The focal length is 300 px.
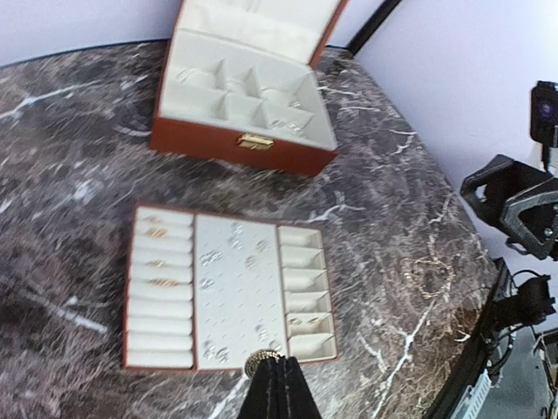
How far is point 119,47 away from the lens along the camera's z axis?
37.4cm

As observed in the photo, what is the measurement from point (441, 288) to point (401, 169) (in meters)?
0.241

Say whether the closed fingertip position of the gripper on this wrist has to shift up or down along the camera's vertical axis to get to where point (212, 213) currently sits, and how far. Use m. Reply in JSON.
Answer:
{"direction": "up", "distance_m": 0.051}

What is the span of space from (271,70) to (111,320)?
407mm

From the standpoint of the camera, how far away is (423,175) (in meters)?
0.583

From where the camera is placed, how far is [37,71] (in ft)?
0.962

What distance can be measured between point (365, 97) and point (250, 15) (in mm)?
353

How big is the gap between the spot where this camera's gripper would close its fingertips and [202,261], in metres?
0.191

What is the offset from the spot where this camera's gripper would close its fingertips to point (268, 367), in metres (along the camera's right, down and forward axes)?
(-0.003, -0.007, -0.012)

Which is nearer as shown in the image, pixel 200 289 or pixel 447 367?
pixel 200 289

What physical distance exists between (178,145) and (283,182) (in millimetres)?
145

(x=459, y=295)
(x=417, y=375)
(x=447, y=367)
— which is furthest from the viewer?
(x=459, y=295)

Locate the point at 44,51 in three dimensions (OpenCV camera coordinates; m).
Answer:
(-0.346, -0.241, 0.319)

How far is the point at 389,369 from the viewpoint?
33.1cm

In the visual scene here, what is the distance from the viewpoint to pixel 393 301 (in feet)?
1.264

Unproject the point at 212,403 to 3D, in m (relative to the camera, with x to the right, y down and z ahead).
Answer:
(-0.055, 0.178, 0.233)

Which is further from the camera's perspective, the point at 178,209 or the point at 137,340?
the point at 178,209

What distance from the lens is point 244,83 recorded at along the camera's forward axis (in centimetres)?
43.9

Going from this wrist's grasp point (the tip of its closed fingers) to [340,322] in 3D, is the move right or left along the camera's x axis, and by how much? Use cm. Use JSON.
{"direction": "right", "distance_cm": 7.9}

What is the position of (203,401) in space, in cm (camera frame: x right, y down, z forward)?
(-6.2, 17.4, 23.1)

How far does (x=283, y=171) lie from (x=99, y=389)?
13.16 inches

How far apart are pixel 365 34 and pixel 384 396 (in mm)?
856

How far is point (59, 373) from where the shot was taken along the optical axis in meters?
0.185

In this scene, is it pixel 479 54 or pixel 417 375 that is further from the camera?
pixel 479 54

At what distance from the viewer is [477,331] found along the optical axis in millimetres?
449

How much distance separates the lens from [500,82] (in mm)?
517

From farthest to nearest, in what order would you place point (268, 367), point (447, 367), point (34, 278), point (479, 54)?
point (479, 54) → point (447, 367) → point (34, 278) → point (268, 367)
